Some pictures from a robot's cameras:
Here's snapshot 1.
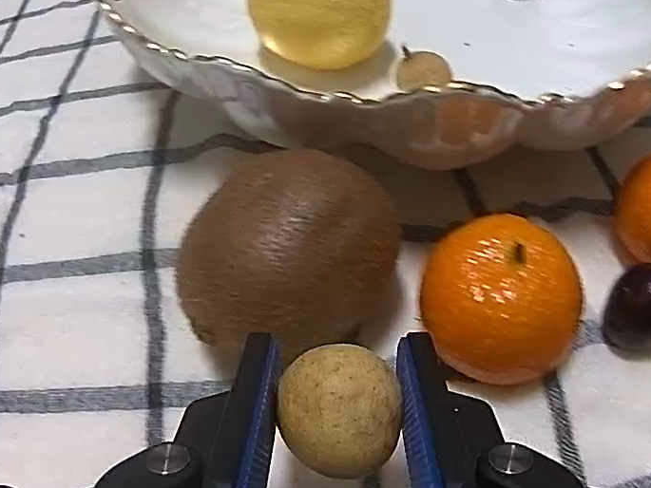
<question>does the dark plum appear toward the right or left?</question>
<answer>Right.</answer>
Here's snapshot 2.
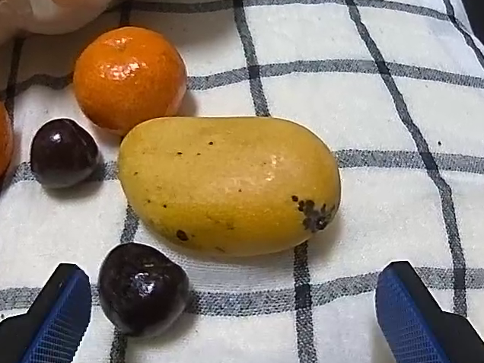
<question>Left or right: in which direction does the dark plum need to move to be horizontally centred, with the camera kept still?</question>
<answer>Right.</answer>
